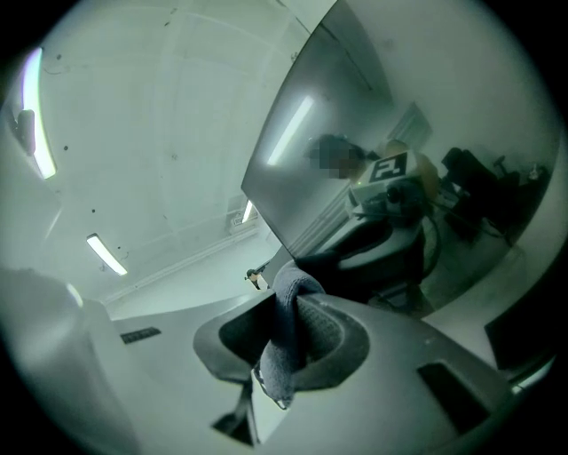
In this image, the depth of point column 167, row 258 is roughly 2.89 m.
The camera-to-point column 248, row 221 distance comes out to 4.38 m.
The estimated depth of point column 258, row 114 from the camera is 2.31 m.
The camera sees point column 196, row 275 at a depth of 3.08 m.
